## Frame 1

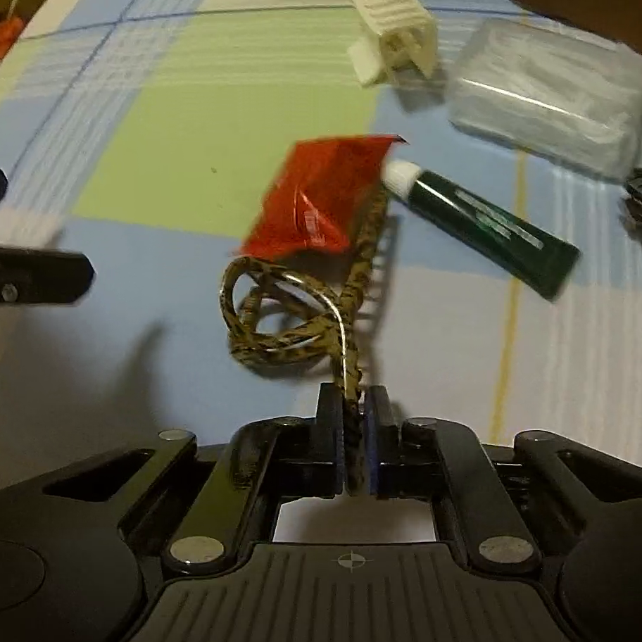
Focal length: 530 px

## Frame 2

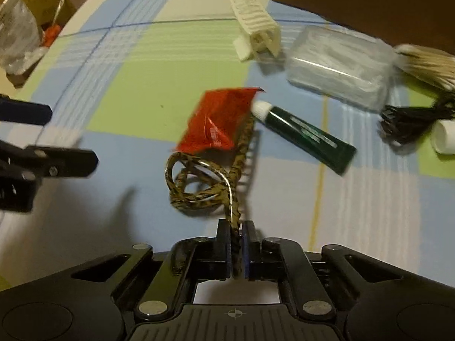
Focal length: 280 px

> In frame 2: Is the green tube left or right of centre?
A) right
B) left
A)
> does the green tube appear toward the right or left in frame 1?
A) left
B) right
B)
